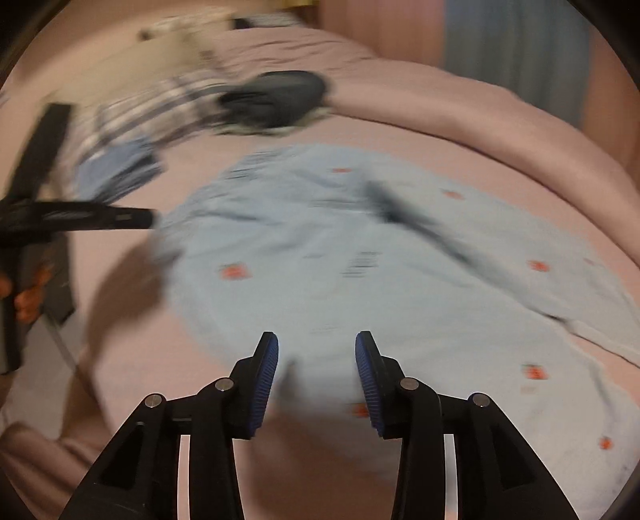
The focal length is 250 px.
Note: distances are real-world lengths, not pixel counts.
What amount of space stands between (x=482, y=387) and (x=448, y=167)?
0.247m

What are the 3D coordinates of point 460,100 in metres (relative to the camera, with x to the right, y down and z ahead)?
(0.250, -0.309, 0.302)

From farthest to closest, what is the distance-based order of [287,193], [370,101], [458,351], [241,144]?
1. [370,101]
2. [241,144]
3. [287,193]
4. [458,351]

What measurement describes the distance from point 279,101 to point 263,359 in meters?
0.416

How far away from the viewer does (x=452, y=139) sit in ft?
1.093

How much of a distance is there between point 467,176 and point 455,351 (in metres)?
0.219

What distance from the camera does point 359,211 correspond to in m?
0.185

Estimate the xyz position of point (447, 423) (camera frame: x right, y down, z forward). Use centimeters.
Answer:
(4.0, 4.7, 5.9)

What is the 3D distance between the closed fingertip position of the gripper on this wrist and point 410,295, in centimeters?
5.7

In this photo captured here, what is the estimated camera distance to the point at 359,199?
19.7 centimetres

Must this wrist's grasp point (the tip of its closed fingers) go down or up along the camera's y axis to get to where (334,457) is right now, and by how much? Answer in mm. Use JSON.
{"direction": "down", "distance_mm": 44}

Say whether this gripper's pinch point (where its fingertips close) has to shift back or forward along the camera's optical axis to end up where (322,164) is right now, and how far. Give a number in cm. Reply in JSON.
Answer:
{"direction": "forward", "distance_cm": 10.9}

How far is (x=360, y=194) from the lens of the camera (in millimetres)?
201

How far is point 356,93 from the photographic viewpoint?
1.329 feet

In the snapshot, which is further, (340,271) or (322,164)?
(322,164)

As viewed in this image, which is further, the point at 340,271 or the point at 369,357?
the point at 340,271

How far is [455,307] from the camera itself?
0.410 feet

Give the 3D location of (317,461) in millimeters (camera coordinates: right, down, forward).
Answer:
(-1, 82, 85)

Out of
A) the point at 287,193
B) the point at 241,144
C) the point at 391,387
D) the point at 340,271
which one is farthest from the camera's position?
the point at 241,144

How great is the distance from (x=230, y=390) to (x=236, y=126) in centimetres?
48.1

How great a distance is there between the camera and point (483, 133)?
1.025 feet

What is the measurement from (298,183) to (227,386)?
0.192m

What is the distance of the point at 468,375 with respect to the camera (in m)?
0.100

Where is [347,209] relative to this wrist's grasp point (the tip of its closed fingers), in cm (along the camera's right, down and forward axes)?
(2.1, -8.7, 5.8)

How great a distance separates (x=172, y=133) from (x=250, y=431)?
0.622 meters

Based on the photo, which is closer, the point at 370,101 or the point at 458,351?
the point at 458,351

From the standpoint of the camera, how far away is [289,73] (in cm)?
33.9
